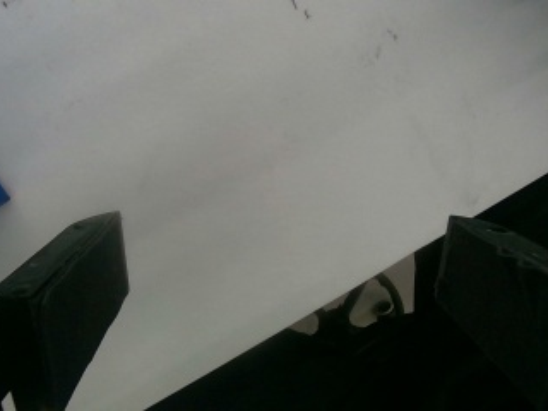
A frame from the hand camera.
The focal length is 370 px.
* **deeper of the point at (26,115) and the point at (456,137):** The point at (456,137)
* **the point at (449,189) camera depth:** 24 cm
* **camera proximity the point at (327,190) vs the point at (245,386):** The point at (327,190)
* **true distance the point at (449,189) to the point at (245,386):** 24 cm
* **closest between the point at (416,77) and the point at (12,71):** The point at (12,71)
